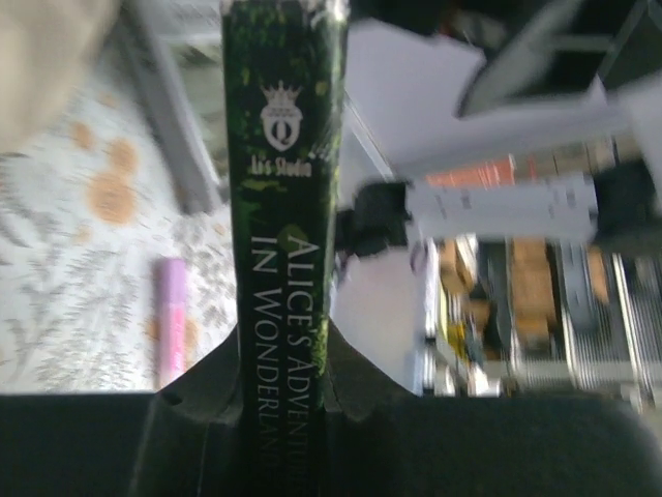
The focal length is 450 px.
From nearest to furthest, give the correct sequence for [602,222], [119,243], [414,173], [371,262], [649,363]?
[119,243] < [602,222] < [371,262] < [414,173] < [649,363]

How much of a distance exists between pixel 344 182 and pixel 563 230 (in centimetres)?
36.6

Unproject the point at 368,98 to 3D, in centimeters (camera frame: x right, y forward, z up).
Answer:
(6.7, 81.3, 27.0)

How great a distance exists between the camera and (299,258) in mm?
65

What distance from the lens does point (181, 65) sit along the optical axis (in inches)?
16.35

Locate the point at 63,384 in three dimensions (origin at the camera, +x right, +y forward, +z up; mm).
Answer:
(-197, 310, -100)

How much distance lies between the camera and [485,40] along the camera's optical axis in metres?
0.238

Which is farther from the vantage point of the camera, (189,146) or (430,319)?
(430,319)

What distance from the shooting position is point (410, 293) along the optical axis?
37.95 inches

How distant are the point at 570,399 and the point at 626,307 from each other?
3376 mm

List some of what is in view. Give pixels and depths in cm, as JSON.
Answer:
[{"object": "green book", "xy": [284, 207], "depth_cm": 6.2}]

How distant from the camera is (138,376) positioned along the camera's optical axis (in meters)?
0.364

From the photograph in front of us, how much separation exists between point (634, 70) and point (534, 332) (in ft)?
10.169

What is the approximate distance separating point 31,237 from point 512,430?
0.357 meters

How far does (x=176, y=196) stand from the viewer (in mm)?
432

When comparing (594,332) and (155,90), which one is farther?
(594,332)

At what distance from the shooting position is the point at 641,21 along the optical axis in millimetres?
270

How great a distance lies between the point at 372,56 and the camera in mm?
740
